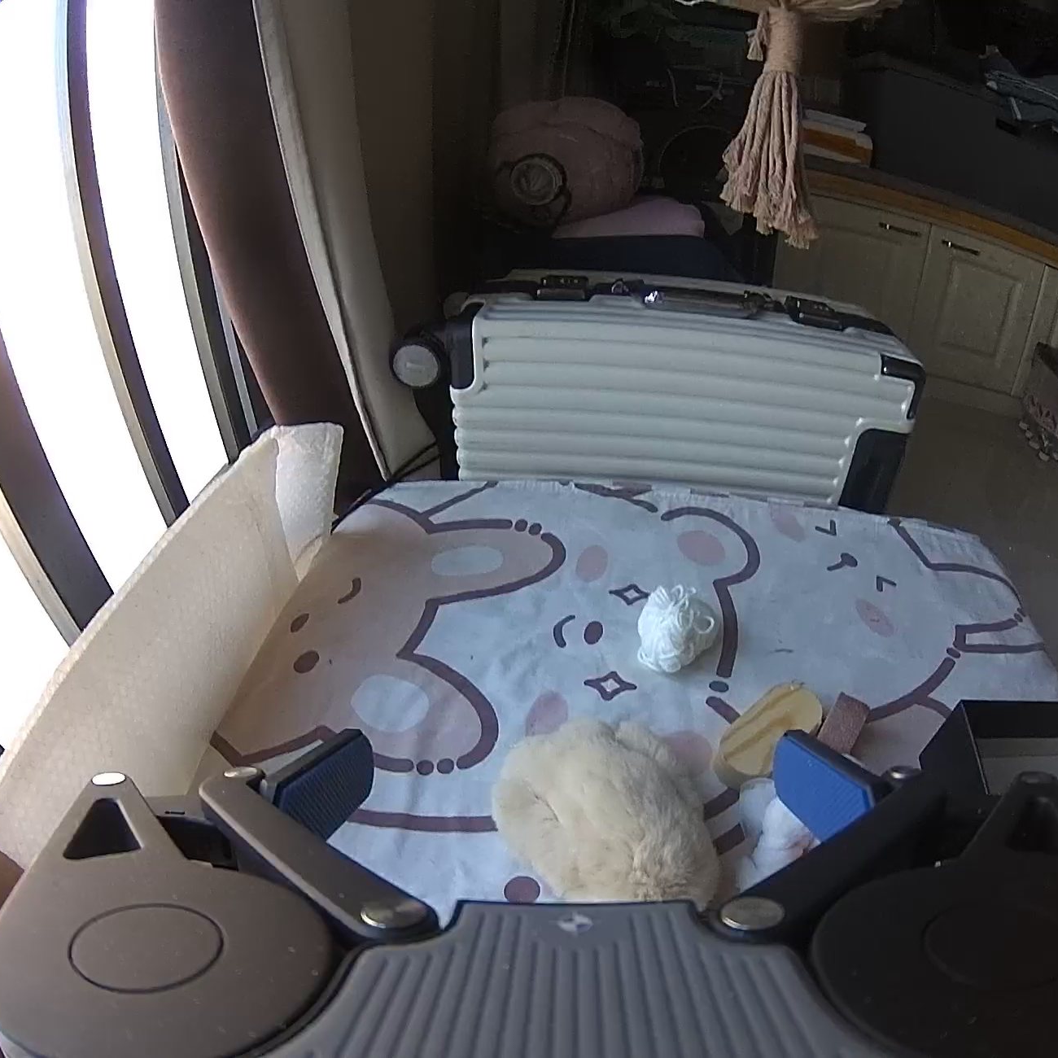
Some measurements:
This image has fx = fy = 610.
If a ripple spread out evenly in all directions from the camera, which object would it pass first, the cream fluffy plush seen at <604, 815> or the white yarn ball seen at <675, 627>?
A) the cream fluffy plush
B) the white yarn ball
A
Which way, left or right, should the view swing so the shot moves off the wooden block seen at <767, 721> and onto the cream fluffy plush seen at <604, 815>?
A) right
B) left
B
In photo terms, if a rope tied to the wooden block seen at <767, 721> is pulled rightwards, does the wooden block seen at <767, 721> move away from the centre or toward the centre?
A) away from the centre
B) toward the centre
A
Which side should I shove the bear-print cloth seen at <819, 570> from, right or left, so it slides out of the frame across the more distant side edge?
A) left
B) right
B
